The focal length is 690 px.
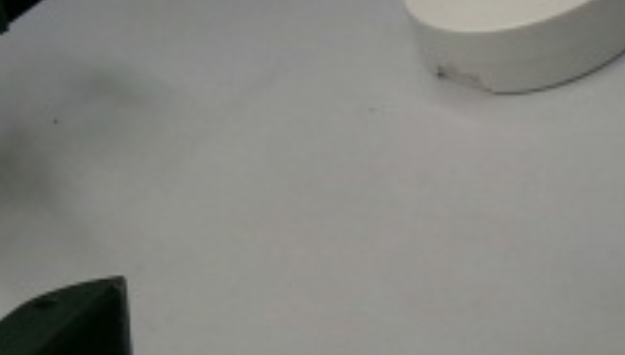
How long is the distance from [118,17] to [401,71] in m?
0.25

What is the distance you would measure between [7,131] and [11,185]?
6.2 centimetres

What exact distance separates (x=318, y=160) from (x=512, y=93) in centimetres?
8.2

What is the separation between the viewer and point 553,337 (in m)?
0.18

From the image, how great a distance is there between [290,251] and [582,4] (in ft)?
0.44

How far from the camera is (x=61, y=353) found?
3.04 inches

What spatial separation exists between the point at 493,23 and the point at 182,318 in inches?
6.13

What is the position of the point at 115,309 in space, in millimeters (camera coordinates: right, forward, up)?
(-25, 89, -17)

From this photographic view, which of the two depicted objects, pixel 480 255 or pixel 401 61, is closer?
pixel 480 255

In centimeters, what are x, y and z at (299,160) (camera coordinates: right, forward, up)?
(-0.4, 29.3, 0.7)

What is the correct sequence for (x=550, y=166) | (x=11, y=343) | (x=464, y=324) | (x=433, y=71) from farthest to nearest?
(x=433, y=71) → (x=550, y=166) → (x=464, y=324) → (x=11, y=343)

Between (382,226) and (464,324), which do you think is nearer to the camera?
(464,324)

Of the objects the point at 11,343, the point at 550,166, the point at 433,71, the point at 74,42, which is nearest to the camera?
the point at 11,343

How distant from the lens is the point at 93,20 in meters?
0.50

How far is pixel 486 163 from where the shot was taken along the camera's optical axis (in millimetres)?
244

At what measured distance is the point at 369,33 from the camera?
33.7 centimetres

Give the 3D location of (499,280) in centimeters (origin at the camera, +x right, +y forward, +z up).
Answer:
(5.8, 20.7, -3.2)

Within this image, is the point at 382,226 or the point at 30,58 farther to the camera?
the point at 30,58

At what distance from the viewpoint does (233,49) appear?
38.5 centimetres

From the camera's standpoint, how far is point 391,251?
0.23 meters

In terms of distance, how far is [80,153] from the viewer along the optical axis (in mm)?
379

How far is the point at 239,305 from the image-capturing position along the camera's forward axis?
250mm

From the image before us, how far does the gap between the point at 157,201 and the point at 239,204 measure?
4.8cm
